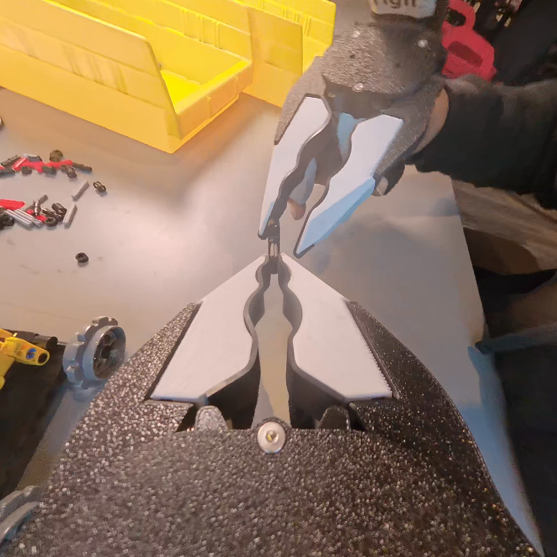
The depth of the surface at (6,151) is 23.7 cm.
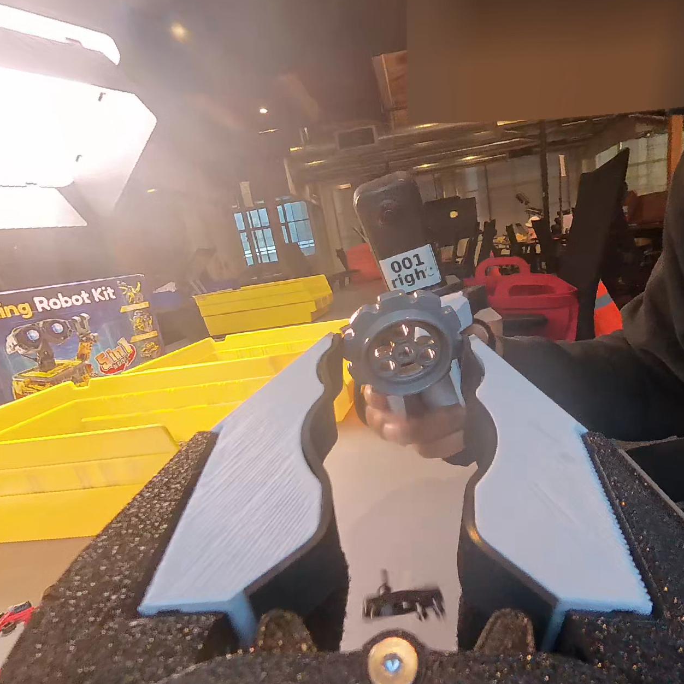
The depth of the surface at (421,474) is 39.1 cm.
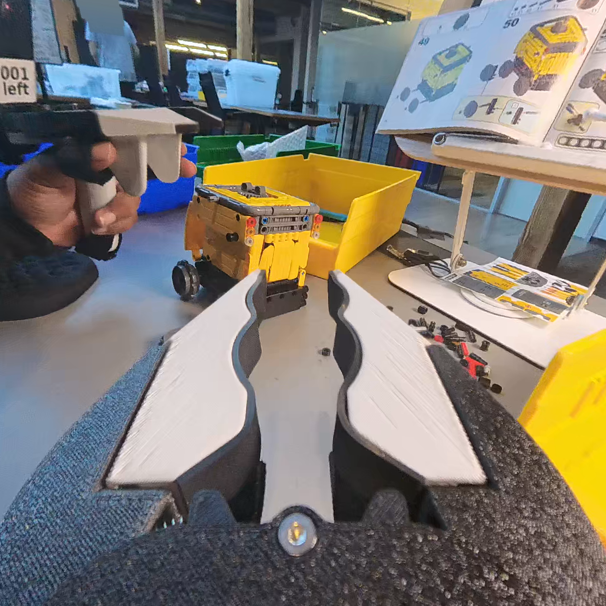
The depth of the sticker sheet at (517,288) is 42.8 cm.
